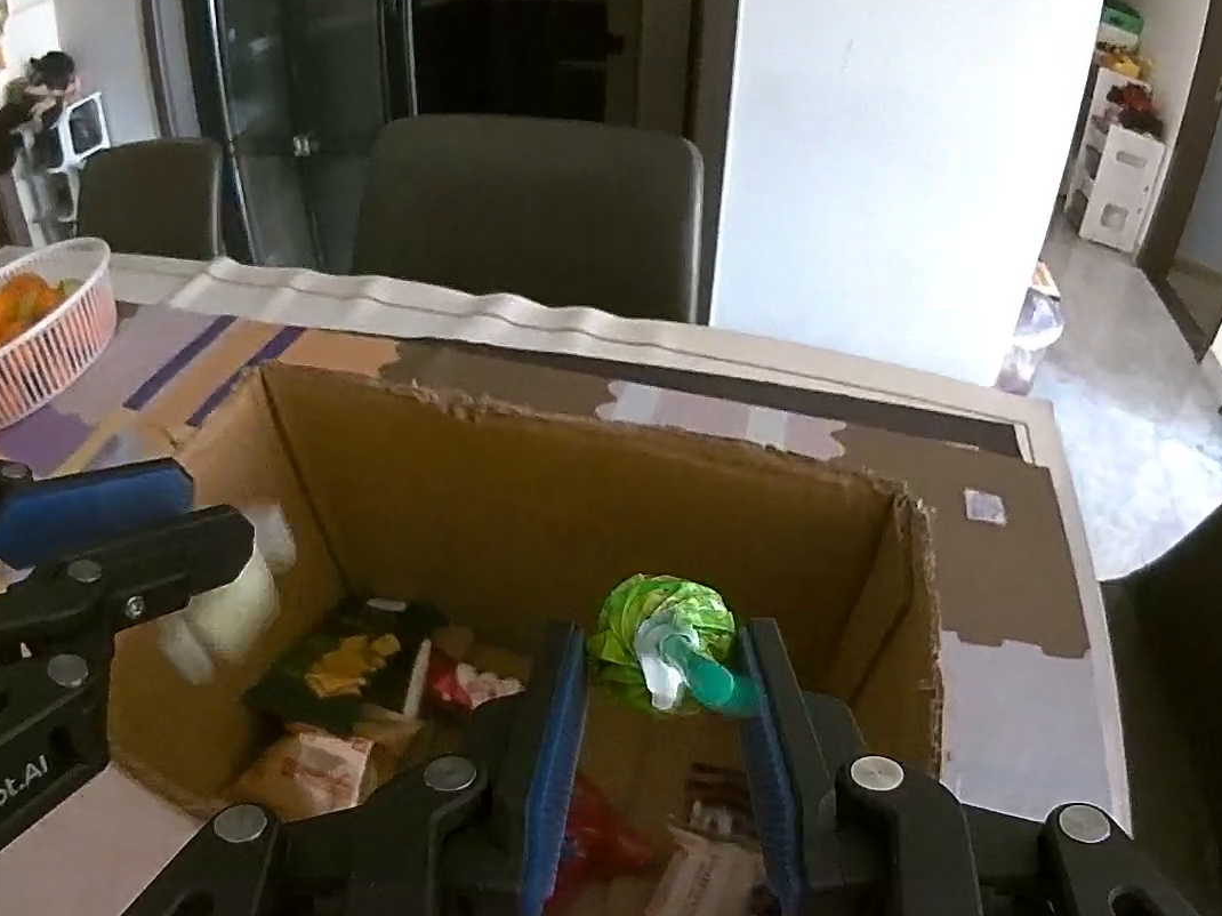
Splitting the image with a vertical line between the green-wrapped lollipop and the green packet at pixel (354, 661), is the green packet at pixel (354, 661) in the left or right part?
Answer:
left
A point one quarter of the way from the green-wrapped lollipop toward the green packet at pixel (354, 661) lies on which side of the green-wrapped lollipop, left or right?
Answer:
left
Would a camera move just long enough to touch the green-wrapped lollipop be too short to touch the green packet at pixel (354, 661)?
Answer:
yes
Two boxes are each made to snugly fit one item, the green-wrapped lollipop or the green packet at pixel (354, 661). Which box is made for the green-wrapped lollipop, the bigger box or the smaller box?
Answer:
the smaller box
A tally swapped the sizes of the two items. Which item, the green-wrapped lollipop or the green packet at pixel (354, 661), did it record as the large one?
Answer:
the green-wrapped lollipop
